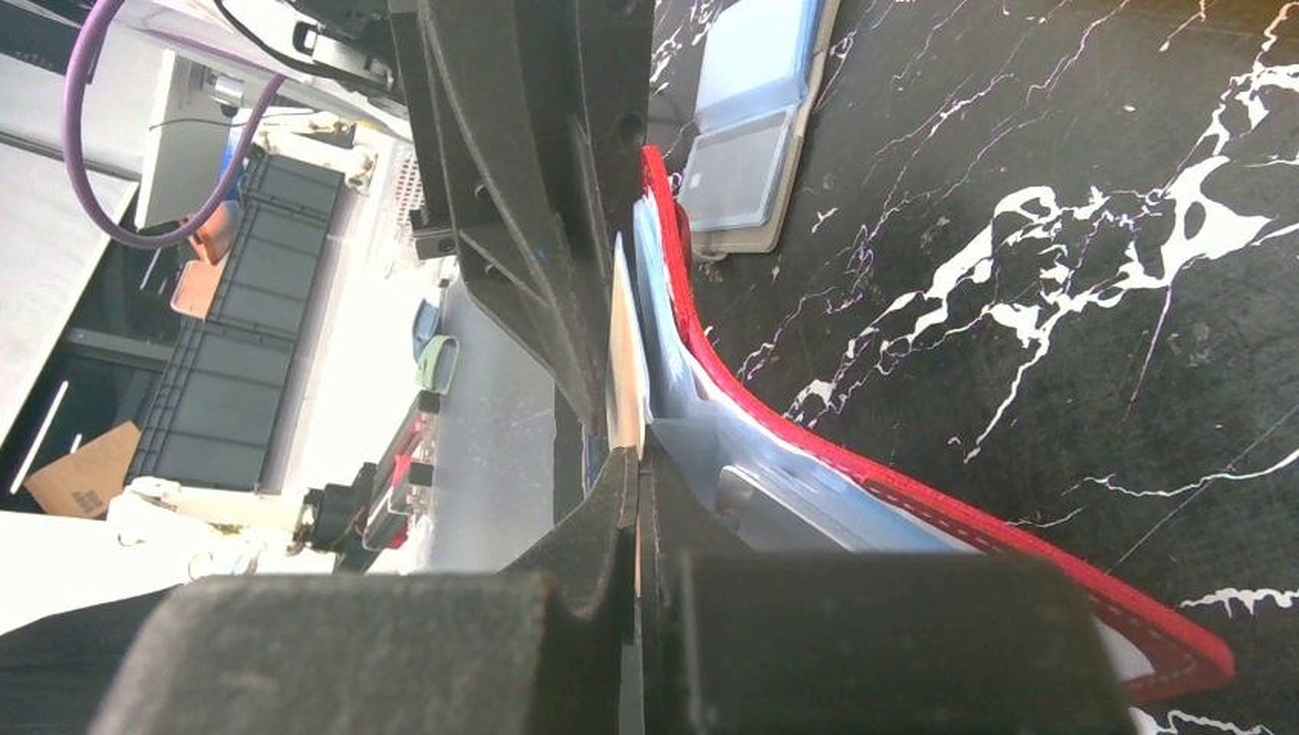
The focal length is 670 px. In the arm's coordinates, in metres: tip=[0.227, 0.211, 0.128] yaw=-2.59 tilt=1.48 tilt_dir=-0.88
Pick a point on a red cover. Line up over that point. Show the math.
Red cover: pixel (1183, 650)
Where the gripper would land: (958, 536)
Error right in the picture ≈ 0.049 m
Error up in the picture ≈ -0.039 m
Picture right, in the arm's axes = (cos(yaw), sin(yaw)) = (cos(-2.59), sin(-2.59)) = (-0.852, -0.524)
Picture up, in the arm's axes = (-sin(yaw), cos(yaw)) = (0.524, -0.852)
Move = error right × picture right + error up × picture up = 0.049 × (-0.852, -0.524) + (-0.039) × (0.524, -0.852) = (-0.062, 0.008) m
Goal = tip + move = (0.227, 0.211) + (-0.062, 0.008) = (0.165, 0.219) m
Length of the move = √((-0.062)² + 0.008²) = 0.063 m
Lined up before moving (within 0.02 m)? 0.063 ≥ 0.02, so no
